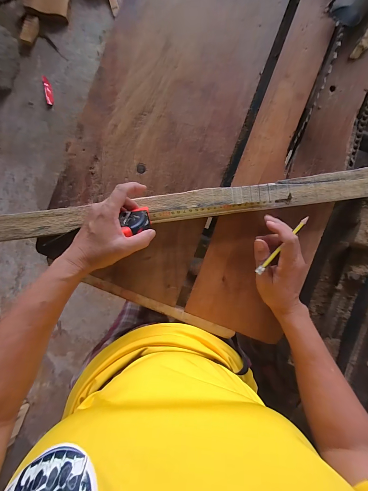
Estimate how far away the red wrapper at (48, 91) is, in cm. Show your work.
Opposite edges: (45, 76), (50, 107)
Actual size parallel to the image plane ≈ 17.7 cm
Size in pixels = √((50 − 45)² + (107 − 76)²) = 31 px
Focal length ≈ 230 px
Distance from the camera = focal length × actual size / size in pixels = 230 × 17.7 / 31 = 131.3 cm
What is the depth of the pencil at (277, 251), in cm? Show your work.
Opposite edges: (308, 218), (256, 273)
Actual size parallel to the image plane ≈ 10.8 cm
Size in pixels = √((308 − 256)² + (273 − 218)²) = 76 px
Distance from the camera = focal length × actual size / size in pixels = 230 × 10.8 / 76 = 32.7 cm
